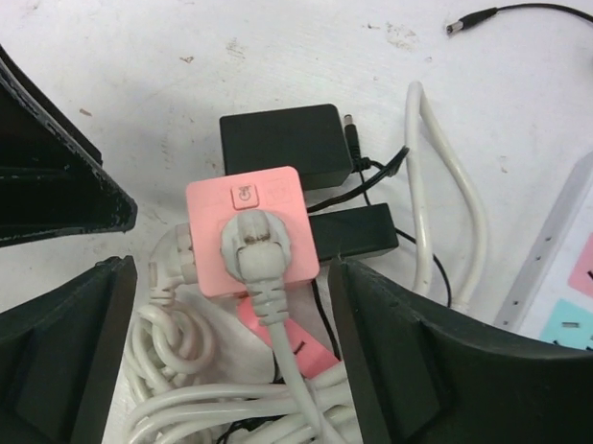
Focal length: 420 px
Would moving the black adapter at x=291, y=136 leftward in the camera view bring it horizontally closer to the white power strip?
=> no
Which side of the black adapter, right or left in the camera view, faces away from the white power strip?
=> left
